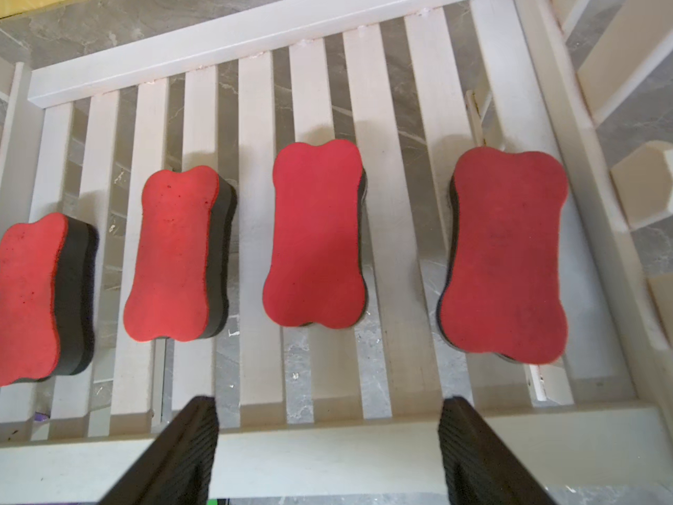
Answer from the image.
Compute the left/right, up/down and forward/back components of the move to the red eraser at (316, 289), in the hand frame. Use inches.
left: 0.1 / up: 0.2 / forward: 1.7
